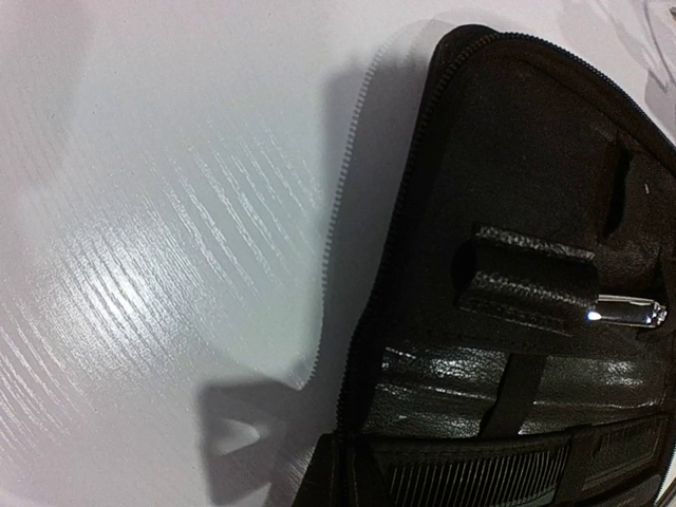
The surface at <310, 156> — depth?
[A] 0.086 metres [B] 0.173 metres
[A] 0.086 metres
The surface at <365, 385> — depth?
[A] 0.019 metres [B] 0.054 metres [C] 0.090 metres [D] 0.032 metres
[C] 0.090 metres
The surface at <177, 325> — depth?
[A] 0.084 metres [B] 0.059 metres [C] 0.119 metres
[A] 0.084 metres
The surface at <444, 90> — depth?
[A] 0.088 metres [B] 0.171 metres
[A] 0.088 metres
The surface at <547, 157> — depth?
[A] 0.067 metres [B] 0.096 metres [C] 0.047 metres
[B] 0.096 metres
